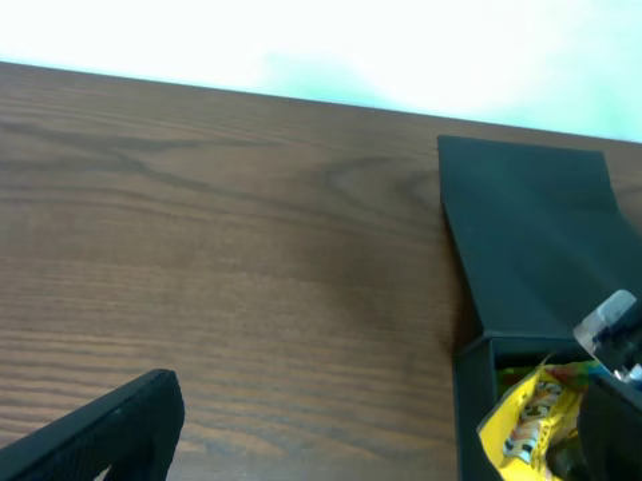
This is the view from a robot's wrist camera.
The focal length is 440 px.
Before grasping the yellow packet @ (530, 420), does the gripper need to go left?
no

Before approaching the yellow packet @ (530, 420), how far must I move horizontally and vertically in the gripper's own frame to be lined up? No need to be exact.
right by 10 centimetres, down by 17 centimetres

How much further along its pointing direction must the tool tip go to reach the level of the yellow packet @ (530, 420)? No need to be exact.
approx. 14 centimetres

